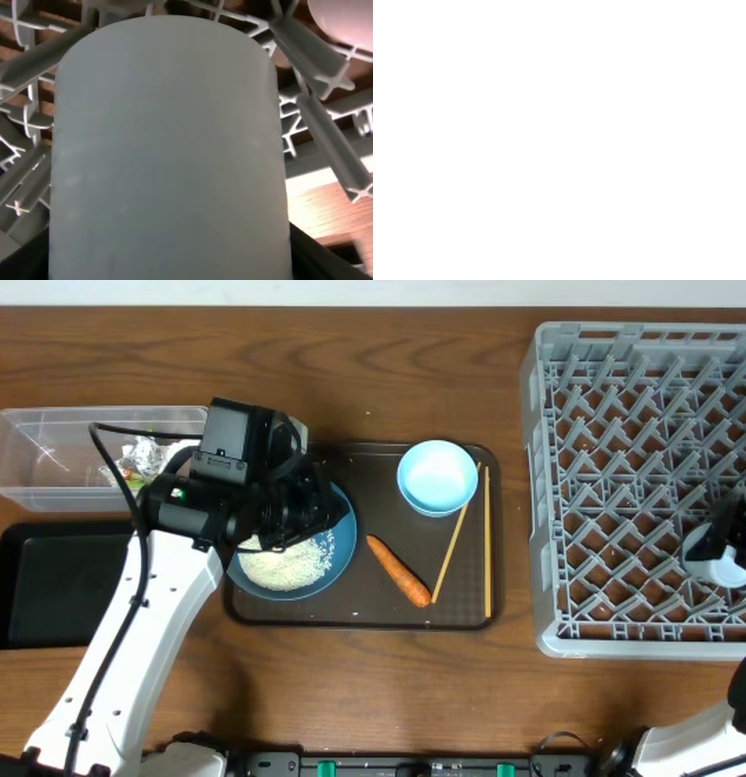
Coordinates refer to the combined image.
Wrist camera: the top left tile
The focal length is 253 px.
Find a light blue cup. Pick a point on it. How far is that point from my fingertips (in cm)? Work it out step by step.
Where the fingertips would meet: pixel (174, 231), depth ≈ 9.5 cm
Light blue cup: pixel (166, 148), depth ≈ 5.8 cm
Forward = object depth - fingertip depth = 5.8 - 9.5 = -3.7 cm
Right of the fingertips ≈ -0.2 cm
Down from the fingertips ≈ -3.3 cm
Straight-line distance = √(forward² + right² + down²) = √((-3.7)² + (-0.2)² + (-3.3)²) = 5.0 cm
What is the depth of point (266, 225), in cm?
6.3
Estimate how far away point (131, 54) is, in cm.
6.3
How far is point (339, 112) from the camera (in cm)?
16.5
